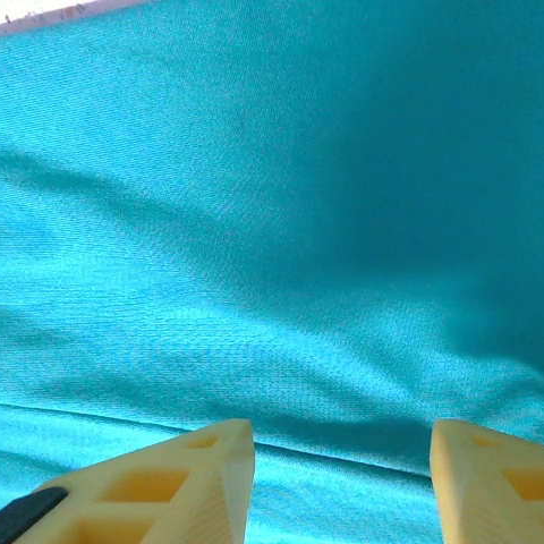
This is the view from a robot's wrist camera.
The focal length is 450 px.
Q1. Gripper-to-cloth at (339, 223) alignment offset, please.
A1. Left 0.00 m, up 0.04 m

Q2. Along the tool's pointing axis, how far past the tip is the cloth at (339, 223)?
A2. About 0.03 m

